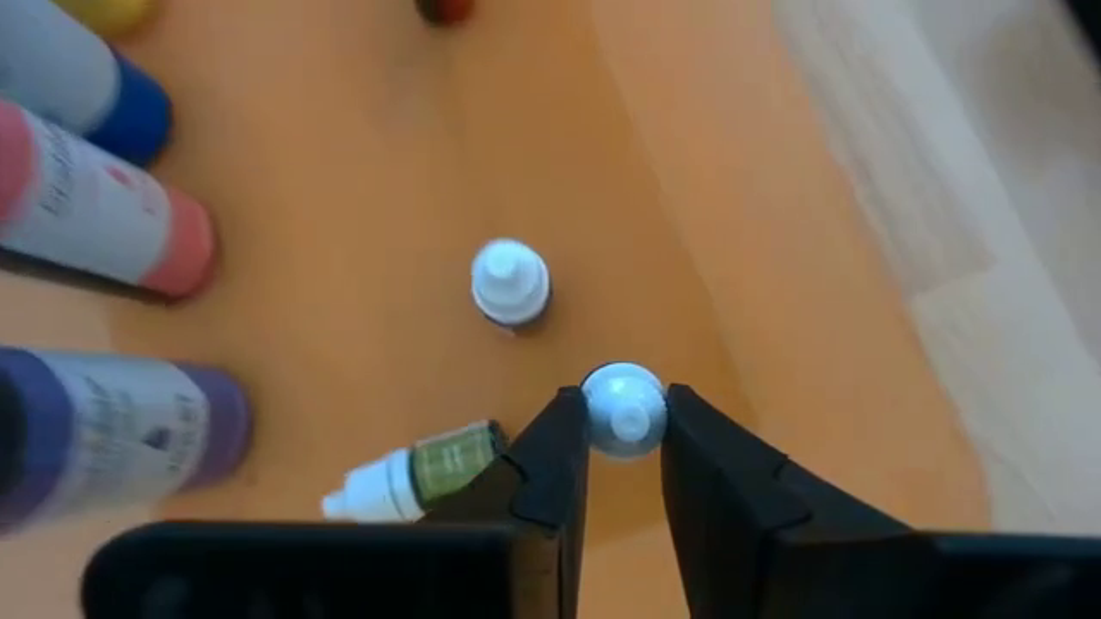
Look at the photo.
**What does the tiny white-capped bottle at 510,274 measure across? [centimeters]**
1.7 centimeters

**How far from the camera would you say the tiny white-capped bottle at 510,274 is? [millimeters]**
116 millimeters

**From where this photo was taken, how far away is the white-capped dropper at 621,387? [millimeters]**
95 millimeters

